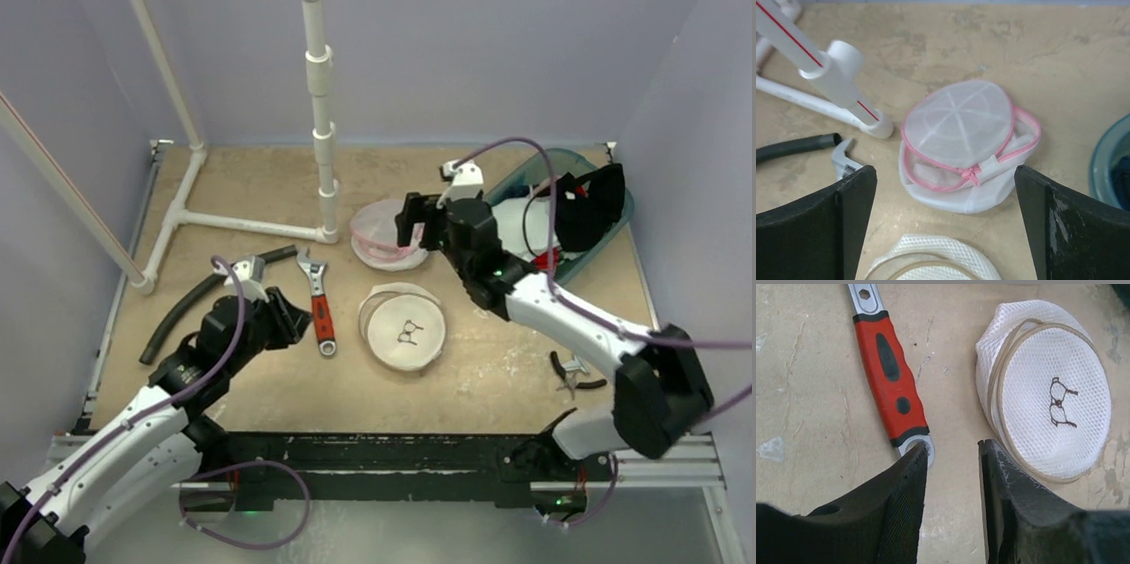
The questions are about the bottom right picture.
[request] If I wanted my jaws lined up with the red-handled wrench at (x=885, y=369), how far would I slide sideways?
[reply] Roughly 6.3 cm left.
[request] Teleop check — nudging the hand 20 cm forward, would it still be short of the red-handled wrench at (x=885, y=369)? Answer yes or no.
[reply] No.
